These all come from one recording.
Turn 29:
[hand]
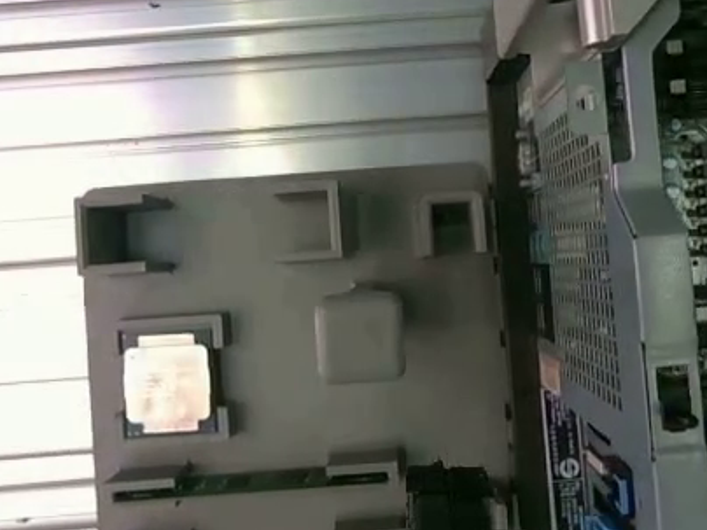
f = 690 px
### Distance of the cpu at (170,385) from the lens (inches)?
14.2 in.

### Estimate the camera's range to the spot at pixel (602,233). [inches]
9.2 in.

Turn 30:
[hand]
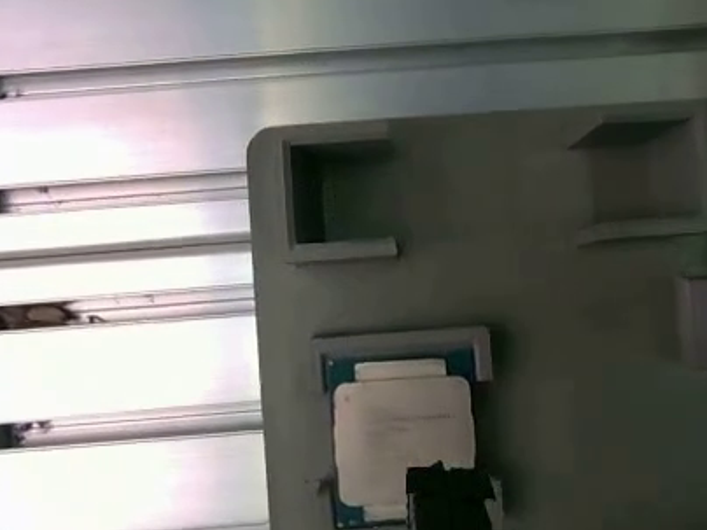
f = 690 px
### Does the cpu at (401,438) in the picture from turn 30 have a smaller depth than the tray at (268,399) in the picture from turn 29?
Yes.

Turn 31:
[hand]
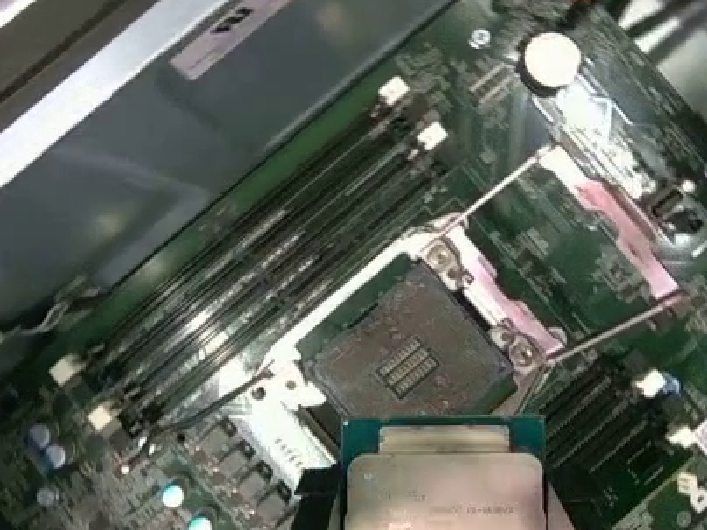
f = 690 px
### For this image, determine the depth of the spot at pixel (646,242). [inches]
9.8 in.

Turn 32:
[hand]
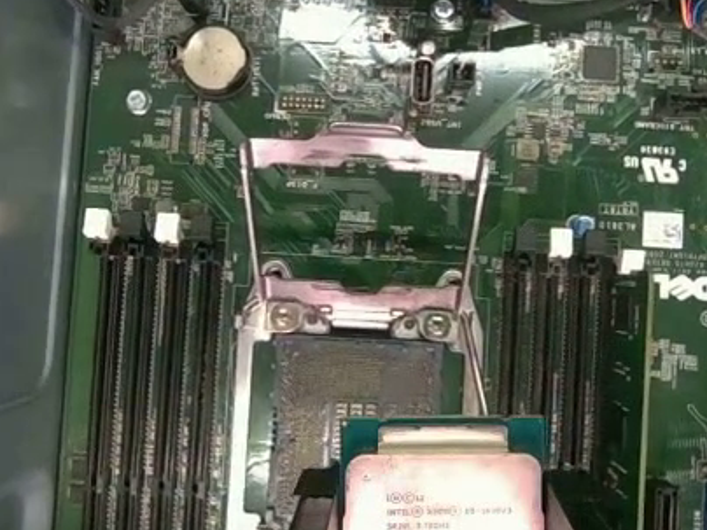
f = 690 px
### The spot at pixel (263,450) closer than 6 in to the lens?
No.

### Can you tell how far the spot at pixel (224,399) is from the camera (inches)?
8.7 in.

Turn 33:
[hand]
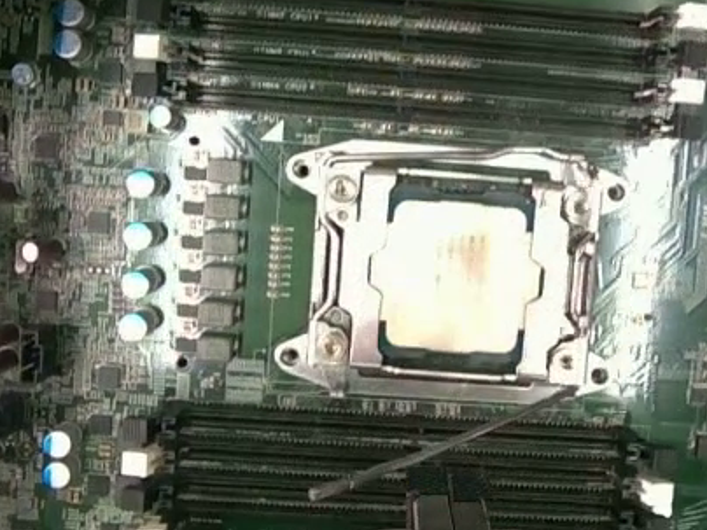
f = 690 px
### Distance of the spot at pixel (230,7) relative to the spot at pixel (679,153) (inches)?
5.6 in.

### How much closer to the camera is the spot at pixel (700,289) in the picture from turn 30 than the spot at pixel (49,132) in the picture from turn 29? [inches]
6.7 in.

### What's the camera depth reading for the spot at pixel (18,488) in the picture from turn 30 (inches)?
9.6 in.

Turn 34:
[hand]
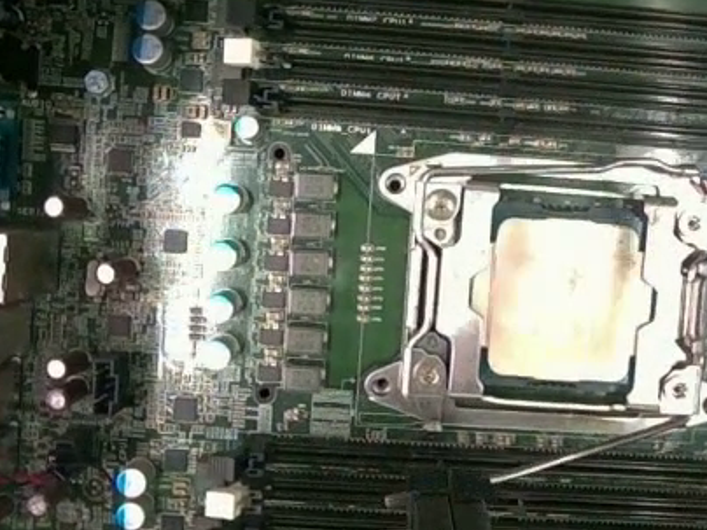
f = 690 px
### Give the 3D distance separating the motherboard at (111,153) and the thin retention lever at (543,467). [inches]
5.9 in.

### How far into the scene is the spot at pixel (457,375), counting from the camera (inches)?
7.5 in.

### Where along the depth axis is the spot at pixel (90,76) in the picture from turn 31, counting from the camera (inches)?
4.3 in.

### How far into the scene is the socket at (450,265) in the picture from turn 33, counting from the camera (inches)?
7.9 in.

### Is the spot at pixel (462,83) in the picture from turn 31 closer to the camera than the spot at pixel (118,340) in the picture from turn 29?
Yes.

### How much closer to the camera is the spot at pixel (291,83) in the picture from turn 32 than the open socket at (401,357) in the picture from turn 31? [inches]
1.3 in.

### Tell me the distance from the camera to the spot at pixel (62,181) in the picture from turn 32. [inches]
8.5 in.

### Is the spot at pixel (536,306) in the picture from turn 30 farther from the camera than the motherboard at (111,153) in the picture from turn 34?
Yes.

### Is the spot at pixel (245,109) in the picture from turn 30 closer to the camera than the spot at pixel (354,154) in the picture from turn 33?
No.

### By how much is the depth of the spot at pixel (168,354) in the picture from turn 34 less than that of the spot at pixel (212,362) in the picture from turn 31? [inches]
2.4 in.

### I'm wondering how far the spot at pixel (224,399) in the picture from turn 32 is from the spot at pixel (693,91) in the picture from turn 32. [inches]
7.0 in.

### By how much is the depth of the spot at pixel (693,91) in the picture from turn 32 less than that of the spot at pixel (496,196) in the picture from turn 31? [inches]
1.7 in.

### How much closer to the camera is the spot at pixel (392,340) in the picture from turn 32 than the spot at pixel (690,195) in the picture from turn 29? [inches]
5.2 in.

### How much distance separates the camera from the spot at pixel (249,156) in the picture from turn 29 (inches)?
14.9 in.

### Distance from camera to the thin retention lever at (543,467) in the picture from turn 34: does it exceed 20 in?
No.

